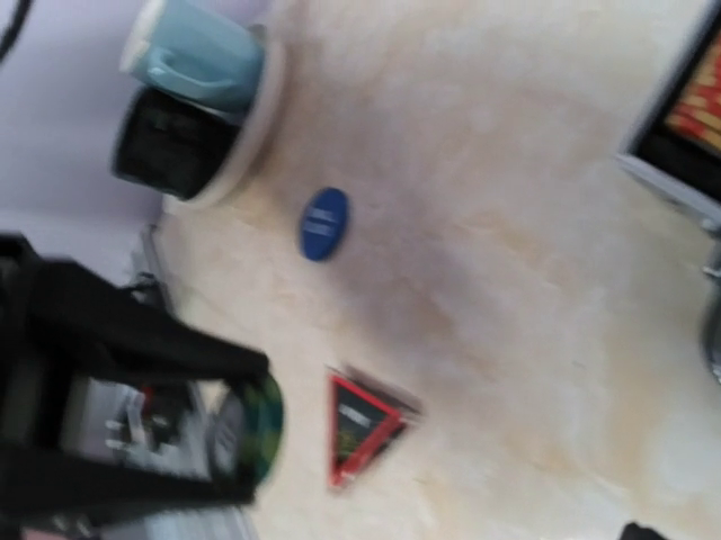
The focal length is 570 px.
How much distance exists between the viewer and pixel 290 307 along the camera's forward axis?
37.1 centimetres

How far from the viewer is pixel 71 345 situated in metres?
0.185

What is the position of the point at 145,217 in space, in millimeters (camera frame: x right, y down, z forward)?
(-260, -65, 688)

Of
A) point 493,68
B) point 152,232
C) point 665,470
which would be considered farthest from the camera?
point 152,232

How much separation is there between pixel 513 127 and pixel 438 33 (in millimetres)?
103

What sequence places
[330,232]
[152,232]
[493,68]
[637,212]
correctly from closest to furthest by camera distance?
1. [637,212]
2. [493,68]
3. [330,232]
4. [152,232]

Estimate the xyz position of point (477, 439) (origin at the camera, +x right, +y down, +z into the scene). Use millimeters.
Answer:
(50, 69, 228)

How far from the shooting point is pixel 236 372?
19.1cm

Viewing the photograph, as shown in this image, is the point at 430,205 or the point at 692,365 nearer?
the point at 692,365

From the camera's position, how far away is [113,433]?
1.905ft

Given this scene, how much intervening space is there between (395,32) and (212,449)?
29.0 centimetres

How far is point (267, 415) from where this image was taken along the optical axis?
0.586 ft

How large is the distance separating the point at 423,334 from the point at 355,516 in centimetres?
9.6

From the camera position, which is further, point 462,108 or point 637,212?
point 462,108

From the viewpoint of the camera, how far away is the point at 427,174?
29.9cm

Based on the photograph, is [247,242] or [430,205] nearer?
[430,205]

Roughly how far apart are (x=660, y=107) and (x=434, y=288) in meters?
0.136

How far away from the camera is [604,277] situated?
203 millimetres

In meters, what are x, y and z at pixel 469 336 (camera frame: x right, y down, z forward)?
(0.050, 0.029, 0.247)

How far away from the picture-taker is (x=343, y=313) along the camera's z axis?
324 millimetres

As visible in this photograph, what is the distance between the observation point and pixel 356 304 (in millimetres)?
317

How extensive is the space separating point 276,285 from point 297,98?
6.31 inches

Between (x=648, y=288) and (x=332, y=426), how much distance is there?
0.554 ft
